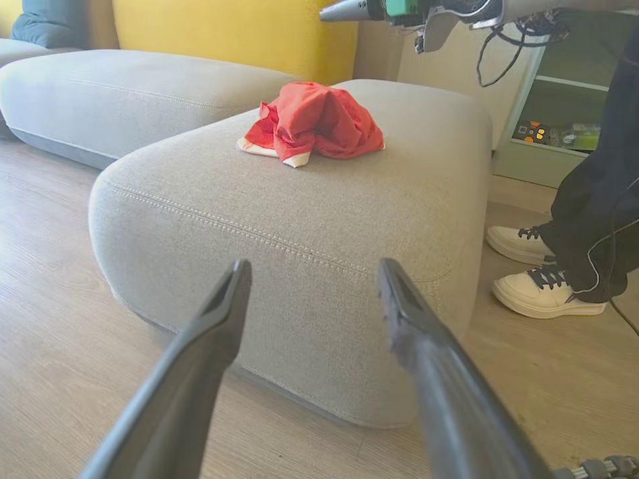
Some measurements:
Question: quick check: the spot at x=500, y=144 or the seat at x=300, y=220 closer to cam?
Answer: The seat at x=300, y=220, I think.

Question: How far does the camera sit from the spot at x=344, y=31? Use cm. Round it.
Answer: The depth is 118 cm.

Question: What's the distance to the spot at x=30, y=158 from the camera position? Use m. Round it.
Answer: It's roughly 1.19 m from the lens.

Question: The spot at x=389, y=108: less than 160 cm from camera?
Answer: Yes

